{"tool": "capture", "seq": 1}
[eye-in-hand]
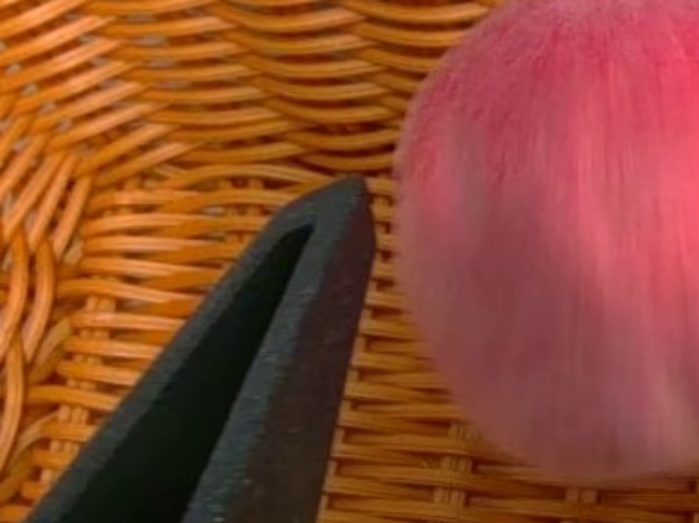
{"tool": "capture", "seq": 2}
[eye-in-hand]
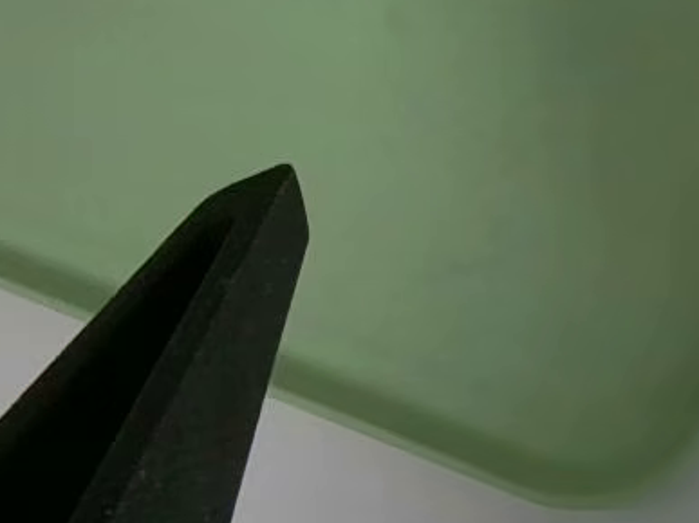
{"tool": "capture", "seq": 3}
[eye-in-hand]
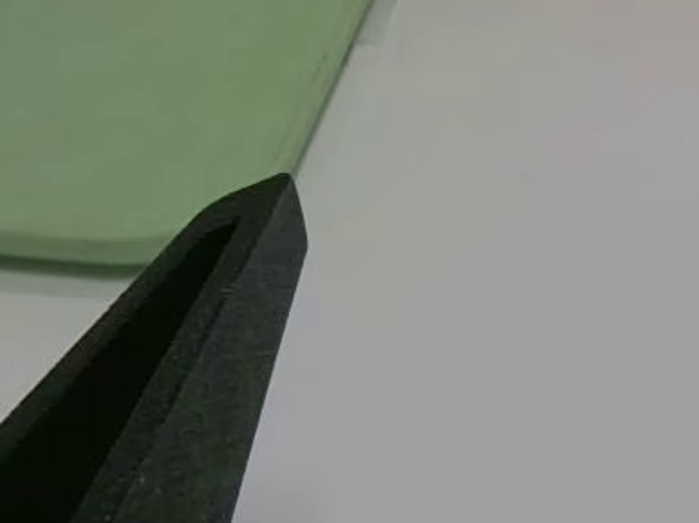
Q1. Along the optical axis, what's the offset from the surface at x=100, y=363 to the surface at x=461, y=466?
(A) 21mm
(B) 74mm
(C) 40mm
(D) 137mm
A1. D

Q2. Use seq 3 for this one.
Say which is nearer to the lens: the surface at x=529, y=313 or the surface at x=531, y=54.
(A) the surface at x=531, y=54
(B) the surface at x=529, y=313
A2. B

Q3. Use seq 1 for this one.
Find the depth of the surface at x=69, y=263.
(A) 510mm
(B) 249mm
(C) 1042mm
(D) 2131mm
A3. B

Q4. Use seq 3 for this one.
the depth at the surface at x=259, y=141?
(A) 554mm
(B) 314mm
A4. B

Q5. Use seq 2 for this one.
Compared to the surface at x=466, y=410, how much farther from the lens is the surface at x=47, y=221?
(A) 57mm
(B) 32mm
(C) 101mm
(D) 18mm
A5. A

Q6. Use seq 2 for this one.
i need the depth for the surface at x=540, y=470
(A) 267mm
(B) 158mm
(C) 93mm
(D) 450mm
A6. A

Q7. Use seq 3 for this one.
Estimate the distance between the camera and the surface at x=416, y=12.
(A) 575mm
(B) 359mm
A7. B

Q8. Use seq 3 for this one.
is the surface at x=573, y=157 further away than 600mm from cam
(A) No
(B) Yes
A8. A

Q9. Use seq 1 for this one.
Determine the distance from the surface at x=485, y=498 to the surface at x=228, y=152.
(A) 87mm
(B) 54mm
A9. A

